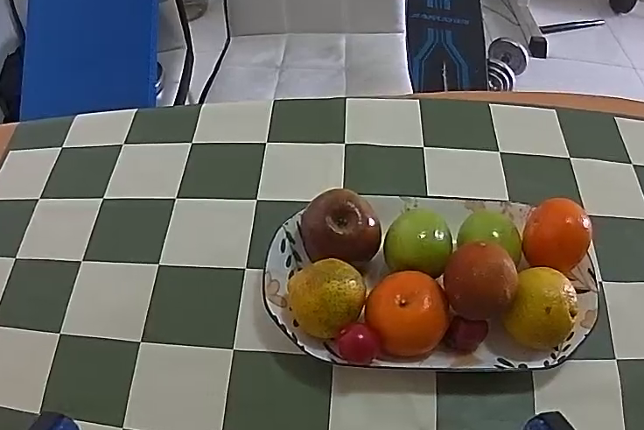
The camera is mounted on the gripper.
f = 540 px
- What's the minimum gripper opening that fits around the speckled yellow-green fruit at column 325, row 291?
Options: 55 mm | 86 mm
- 55 mm
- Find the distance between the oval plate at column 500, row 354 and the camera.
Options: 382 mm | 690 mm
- 382 mm
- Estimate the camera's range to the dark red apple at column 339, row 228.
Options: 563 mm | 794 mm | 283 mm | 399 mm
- 399 mm
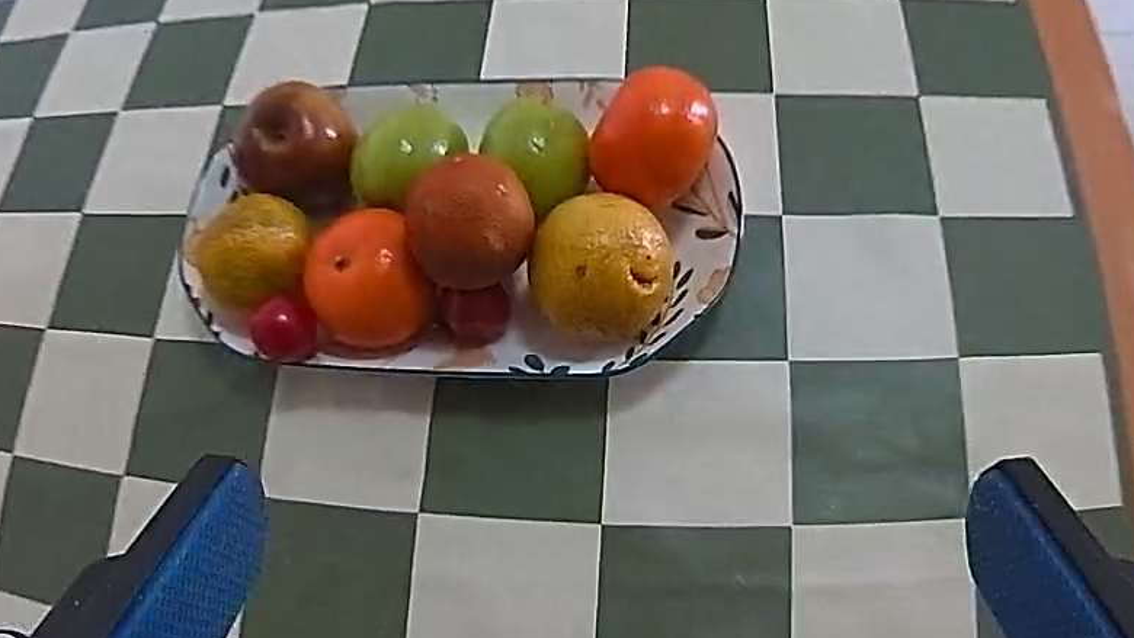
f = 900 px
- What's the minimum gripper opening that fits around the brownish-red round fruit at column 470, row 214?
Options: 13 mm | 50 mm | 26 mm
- 50 mm
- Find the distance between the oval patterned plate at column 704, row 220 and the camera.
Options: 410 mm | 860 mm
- 410 mm
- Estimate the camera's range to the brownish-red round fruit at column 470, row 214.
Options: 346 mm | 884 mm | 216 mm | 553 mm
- 346 mm
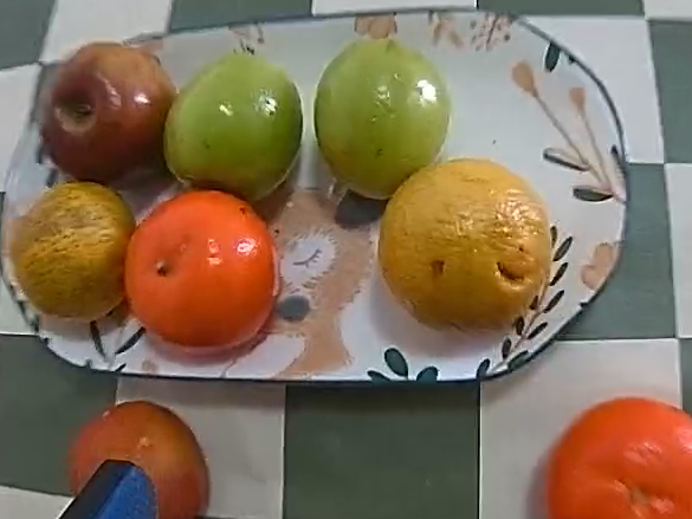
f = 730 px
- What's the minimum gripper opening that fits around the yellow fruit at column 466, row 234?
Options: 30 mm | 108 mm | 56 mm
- 56 mm
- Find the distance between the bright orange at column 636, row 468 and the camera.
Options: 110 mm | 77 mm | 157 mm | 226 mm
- 226 mm
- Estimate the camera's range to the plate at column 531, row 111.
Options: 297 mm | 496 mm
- 297 mm
